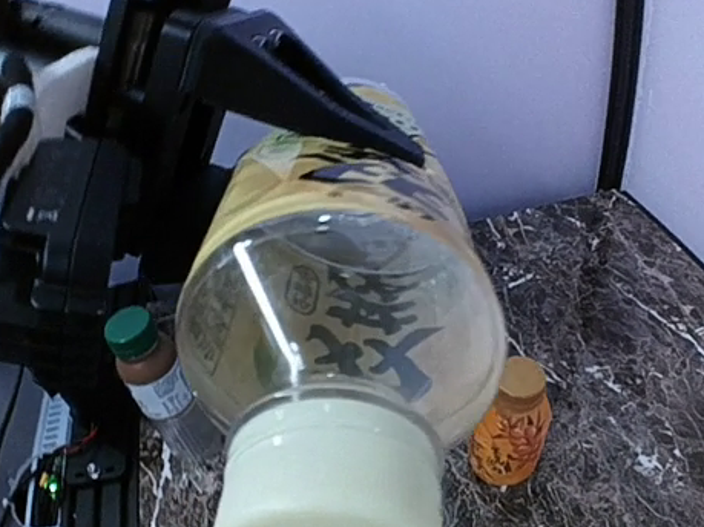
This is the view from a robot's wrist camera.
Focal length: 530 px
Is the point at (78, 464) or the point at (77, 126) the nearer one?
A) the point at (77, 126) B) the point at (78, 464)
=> A)
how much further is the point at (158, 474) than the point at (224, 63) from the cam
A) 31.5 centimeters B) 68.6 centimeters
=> A)
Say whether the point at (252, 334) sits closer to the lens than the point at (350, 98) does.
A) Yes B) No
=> A)
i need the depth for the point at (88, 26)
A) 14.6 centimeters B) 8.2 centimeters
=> A)
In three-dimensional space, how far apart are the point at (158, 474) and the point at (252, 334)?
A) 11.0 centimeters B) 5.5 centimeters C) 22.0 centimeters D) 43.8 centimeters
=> D)
